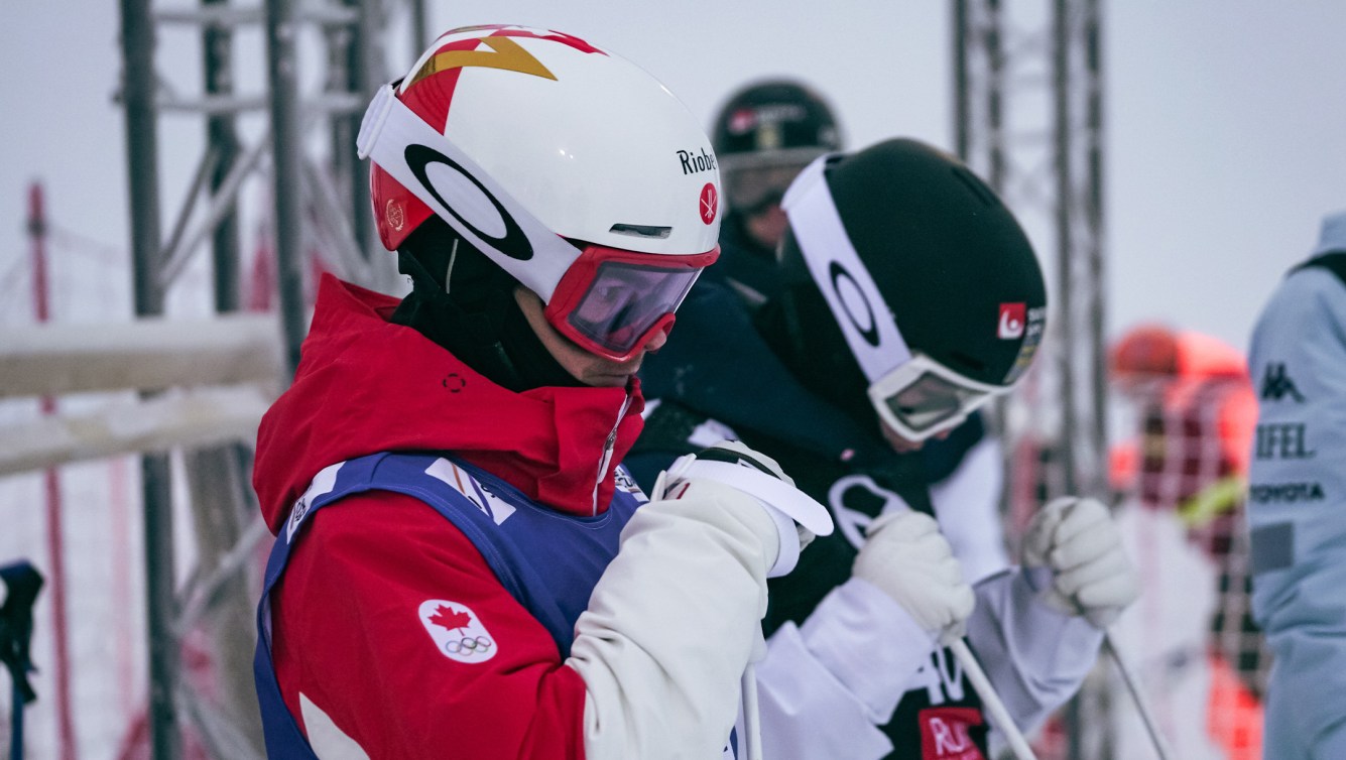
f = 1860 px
Prompt: I'm curious how long the white helmet at (546,168) is. In feet, please.
Response: 0.9 ft.

Prompt: will need to grip the black helmet at (906,286), how wide is it
In feet, please.
Response: 0.8 ft.

Prompt: the depth at the white glove at (756,486) in feet?
Response: 4.4 ft.

Prompt: Find the distance between the red jacket at (414,543) and the white glove at (756,486). In feet, please.
Response: 0.8 ft.

Prompt: What's the spatial distance between the white helmet at (546,168) and the red hood at (431,413) in feet?
Response: 0.6 ft.

